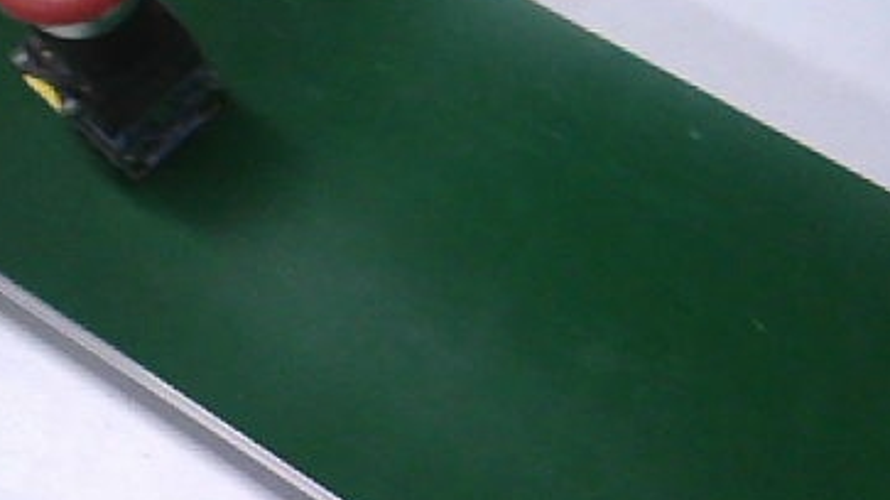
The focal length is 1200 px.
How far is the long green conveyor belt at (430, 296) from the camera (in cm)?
33.0
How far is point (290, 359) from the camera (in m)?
0.305
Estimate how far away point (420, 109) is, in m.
0.327
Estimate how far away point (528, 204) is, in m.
0.316
